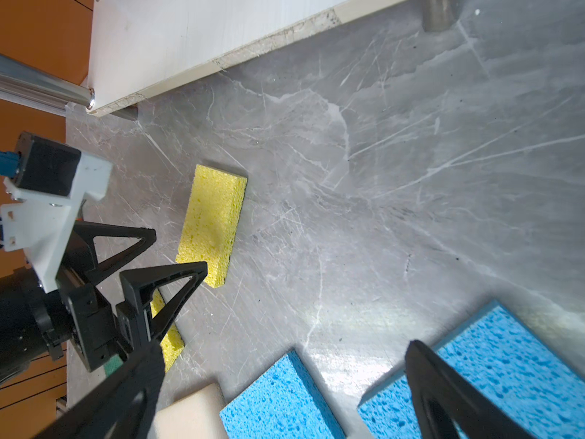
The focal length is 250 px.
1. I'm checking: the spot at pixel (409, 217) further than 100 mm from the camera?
yes
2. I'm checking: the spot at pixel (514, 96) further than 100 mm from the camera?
yes
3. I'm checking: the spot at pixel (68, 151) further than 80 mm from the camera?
yes
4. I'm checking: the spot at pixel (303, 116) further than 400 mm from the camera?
no
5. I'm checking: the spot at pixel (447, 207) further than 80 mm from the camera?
yes
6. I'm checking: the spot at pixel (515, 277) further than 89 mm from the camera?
yes
